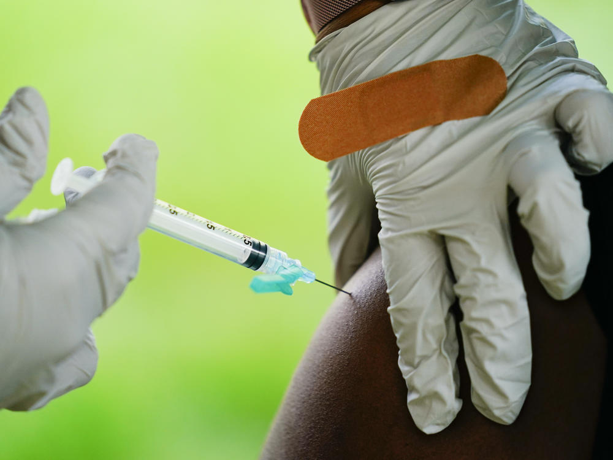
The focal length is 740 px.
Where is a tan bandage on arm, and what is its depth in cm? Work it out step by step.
Pixel: (401, 104)
Edge pixels: (300, 135), (504, 75)
Span in the image = sqrt((504 - 300)^2 + (135 - 75)^2) = 213 px
Actual span: about 7.4 cm
Distance = focal length * actual span / span in the image = 740 * 7.4 / 213 = 25.7 cm
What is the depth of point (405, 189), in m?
0.26
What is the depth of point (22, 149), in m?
0.22
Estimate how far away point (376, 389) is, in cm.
26.0
